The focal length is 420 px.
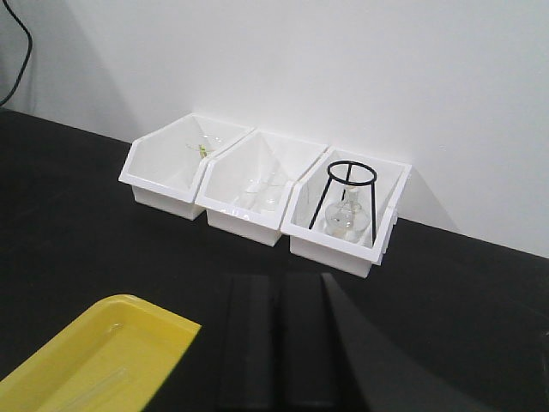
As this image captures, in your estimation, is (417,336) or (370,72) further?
(370,72)

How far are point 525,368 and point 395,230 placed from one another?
0.307 metres

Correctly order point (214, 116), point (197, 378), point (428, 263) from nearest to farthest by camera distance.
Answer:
1. point (197, 378)
2. point (428, 263)
3. point (214, 116)

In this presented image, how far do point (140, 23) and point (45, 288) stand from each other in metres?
0.562

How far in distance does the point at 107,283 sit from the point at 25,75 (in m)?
0.749

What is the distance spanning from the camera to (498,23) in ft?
2.067

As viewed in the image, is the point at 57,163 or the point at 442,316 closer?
the point at 442,316

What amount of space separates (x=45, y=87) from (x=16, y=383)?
850mm

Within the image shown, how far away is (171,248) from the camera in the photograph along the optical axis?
2.289 feet

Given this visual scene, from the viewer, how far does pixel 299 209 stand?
68.8cm

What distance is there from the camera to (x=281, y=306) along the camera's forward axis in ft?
0.321

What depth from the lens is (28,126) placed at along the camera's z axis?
1091 mm

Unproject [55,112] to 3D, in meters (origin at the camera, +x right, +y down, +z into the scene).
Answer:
(-0.565, -0.206, 1.106)

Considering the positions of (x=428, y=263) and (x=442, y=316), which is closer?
(x=442, y=316)

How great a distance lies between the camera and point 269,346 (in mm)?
83

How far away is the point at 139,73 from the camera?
94.0 centimetres

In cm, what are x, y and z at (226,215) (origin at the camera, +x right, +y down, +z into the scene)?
(-8.1, 4.1, 72.2)

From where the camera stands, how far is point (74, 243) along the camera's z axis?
695 millimetres

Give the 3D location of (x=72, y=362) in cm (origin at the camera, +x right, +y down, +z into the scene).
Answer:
(-23.2, 19.8, 49.4)

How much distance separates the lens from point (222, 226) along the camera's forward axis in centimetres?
74.2

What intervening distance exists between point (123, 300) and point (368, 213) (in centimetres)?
40.3

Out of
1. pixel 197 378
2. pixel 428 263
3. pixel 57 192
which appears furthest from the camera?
pixel 57 192

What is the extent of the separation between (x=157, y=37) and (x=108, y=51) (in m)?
0.143
